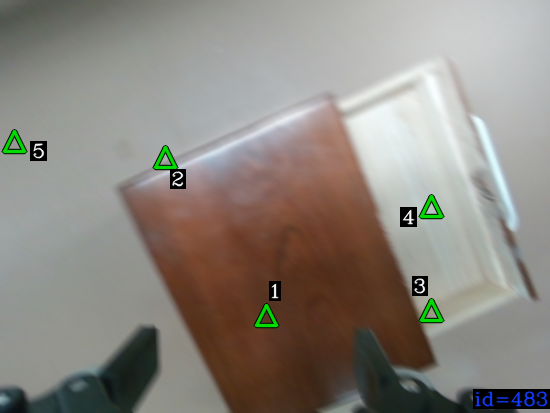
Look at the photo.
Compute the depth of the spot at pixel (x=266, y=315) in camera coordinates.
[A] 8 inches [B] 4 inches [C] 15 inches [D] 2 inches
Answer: [C]
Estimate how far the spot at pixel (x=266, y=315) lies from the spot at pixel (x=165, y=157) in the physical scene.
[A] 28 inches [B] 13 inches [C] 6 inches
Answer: [B]
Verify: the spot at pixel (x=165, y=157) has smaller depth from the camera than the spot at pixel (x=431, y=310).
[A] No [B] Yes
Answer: [A]
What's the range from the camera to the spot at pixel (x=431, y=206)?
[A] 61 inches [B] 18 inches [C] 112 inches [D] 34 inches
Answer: [B]
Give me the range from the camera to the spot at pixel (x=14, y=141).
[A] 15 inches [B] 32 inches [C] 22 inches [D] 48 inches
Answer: [C]
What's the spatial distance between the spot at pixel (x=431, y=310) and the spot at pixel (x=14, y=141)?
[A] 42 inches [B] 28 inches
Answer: [B]
